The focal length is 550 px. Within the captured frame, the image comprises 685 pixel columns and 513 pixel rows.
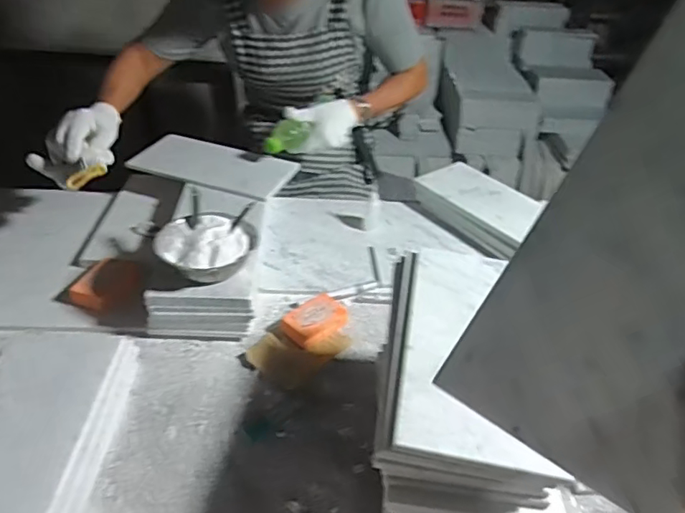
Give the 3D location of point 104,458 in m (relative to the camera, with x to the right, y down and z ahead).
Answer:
(-0.282, 0.240, 0.655)

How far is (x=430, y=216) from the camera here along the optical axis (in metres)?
1.186

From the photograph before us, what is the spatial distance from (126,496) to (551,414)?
52.2 cm

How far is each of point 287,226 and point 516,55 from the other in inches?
81.50

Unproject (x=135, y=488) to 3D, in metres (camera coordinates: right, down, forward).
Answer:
(-0.241, 0.271, 0.644)

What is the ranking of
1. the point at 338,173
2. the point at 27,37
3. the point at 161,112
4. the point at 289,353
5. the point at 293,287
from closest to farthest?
the point at 289,353, the point at 293,287, the point at 338,173, the point at 27,37, the point at 161,112

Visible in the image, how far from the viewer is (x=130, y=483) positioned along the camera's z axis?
64.7 cm

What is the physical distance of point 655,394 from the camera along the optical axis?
0.998 feet

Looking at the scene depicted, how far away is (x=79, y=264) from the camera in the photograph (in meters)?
0.954

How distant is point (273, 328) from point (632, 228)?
64.6 cm

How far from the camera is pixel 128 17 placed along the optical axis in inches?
71.18

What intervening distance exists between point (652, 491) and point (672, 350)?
7.9 centimetres

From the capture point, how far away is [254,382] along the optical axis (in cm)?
79.2

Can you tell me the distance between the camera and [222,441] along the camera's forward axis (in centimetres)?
71.3

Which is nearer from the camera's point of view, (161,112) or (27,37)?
(27,37)

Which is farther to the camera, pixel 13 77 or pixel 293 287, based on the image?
pixel 13 77

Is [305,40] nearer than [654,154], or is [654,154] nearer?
[654,154]

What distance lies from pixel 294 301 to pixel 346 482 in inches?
13.00

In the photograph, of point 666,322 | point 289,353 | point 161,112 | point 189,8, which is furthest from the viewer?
point 161,112

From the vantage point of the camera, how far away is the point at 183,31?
119.7 cm

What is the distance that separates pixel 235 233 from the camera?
87.0cm

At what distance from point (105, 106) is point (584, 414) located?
39.23 inches

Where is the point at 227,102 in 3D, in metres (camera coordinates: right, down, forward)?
(-0.423, -0.566, 2.036)
